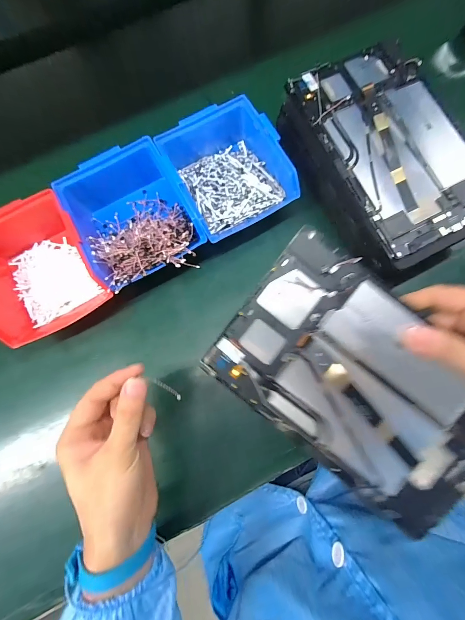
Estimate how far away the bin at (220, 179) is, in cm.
35.3
